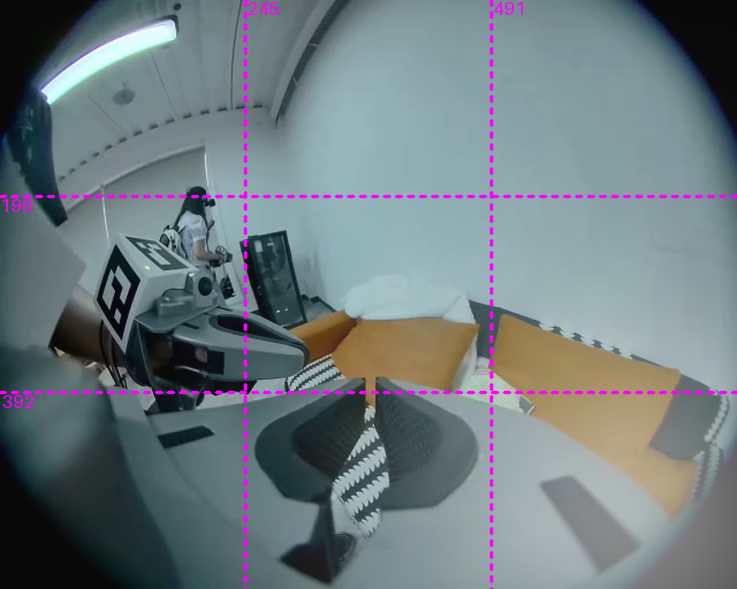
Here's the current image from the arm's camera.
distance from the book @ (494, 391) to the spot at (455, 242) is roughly 19.5 inches
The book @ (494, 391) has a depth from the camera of 13.4 inches.
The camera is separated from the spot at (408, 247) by 31.1 inches.
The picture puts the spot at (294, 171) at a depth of 71.3 inches.
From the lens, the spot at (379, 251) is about 38.4 inches away.
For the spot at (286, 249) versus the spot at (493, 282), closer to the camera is the spot at (493, 282).
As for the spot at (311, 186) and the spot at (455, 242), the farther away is the spot at (311, 186).
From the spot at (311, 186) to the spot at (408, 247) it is 52.1 inches.
